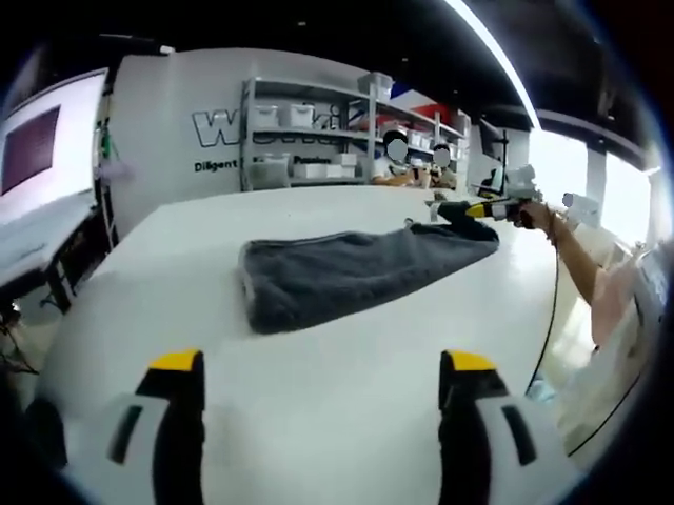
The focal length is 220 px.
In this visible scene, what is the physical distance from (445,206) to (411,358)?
0.409 meters

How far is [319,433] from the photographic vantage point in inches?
4.18

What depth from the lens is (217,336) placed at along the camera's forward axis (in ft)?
0.594

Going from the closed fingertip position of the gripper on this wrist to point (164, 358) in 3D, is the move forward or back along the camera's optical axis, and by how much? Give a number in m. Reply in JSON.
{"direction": "back", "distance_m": 0.048}

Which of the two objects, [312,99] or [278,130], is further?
[312,99]

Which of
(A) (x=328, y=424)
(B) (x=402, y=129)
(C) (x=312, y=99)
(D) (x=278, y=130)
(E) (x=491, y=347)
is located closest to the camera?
(A) (x=328, y=424)

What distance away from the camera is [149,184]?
1.752 metres

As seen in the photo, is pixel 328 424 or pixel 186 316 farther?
pixel 186 316

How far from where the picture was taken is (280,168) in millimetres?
1430

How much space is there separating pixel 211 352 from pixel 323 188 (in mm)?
1114

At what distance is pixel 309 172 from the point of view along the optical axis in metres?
2.357

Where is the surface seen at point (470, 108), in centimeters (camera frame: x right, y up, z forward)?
(334.6, 347.2, 368.1)

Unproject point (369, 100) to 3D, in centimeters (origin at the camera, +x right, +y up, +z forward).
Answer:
(48.4, 195.2, 231.3)

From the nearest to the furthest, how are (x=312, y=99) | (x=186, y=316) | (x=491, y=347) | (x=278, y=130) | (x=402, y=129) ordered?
(x=491, y=347) → (x=186, y=316) → (x=278, y=130) → (x=312, y=99) → (x=402, y=129)

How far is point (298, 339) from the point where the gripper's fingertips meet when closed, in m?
0.076

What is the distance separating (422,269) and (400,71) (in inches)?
164.16

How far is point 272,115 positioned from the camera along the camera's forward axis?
6.198 feet

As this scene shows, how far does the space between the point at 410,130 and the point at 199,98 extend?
2981 millimetres

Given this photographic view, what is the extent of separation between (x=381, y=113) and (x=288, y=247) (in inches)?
139.58

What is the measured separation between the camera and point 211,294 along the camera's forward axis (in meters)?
0.243

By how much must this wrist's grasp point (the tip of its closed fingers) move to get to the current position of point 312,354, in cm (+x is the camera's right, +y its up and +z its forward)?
(-1.4, -3.6, 5.0)

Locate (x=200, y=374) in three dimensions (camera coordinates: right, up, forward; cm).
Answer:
(-6.4, -5.9, 8.3)

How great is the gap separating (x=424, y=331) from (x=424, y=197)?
41.84 inches

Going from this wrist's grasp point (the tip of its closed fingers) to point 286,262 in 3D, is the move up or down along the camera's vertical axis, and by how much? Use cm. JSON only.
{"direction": "up", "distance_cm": 3.9}

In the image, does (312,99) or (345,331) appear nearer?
(345,331)

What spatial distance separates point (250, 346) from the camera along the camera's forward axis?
0.176 m

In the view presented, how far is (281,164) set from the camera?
1396 mm
